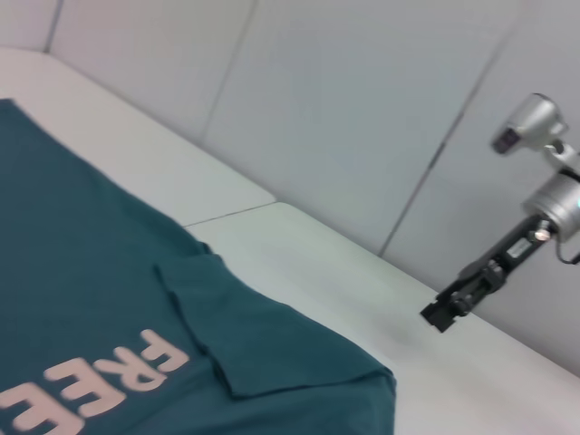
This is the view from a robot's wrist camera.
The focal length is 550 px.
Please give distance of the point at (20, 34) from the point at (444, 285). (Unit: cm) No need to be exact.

87

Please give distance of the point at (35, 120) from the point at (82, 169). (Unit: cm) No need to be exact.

15

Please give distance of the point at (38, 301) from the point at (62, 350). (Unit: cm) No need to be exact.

6

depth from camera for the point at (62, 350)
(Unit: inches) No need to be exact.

16

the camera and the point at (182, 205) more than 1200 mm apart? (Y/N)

N

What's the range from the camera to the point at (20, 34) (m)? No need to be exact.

1.03

